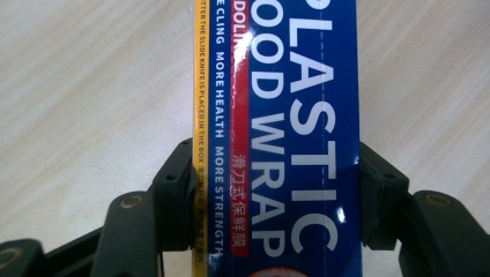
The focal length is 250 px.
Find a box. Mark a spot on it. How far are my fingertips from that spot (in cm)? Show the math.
Where the fingertips would meet: at (266, 155), depth ≈ 11.4 cm
Box: at (276, 152), depth ≈ 6.3 cm
Forward = object depth − fingertip depth = 6.3 − 11.4 = -5.1 cm
Right of the fingertips ≈ -0.2 cm
Down from the fingertips ≈ -0.4 cm
Straight-line distance = √(forward² + right² + down²) = √((-5.1)² + (-0.2)² + (-0.4)²) = 5.1 cm
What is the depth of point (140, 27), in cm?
12.6
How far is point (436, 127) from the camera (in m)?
0.138
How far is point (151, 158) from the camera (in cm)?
12.3
